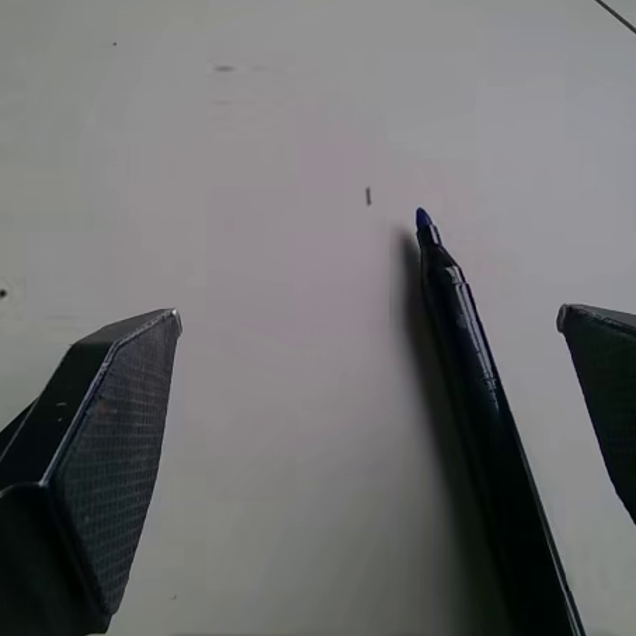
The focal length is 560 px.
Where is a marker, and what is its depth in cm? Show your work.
Location: (479, 383)
Opposite edges: (460, 435), (512, 418)
Size in pixels = √((512 - 460)² + (435 - 418)²) = 55 px
Actual size ≈ 1.1 cm
Distance from the camera = focal length · actual size / size in pixels = 560 · 1.1 / 55 = 11.2 cm
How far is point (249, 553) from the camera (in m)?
0.096
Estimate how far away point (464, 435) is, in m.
0.110
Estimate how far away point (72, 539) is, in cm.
6.0
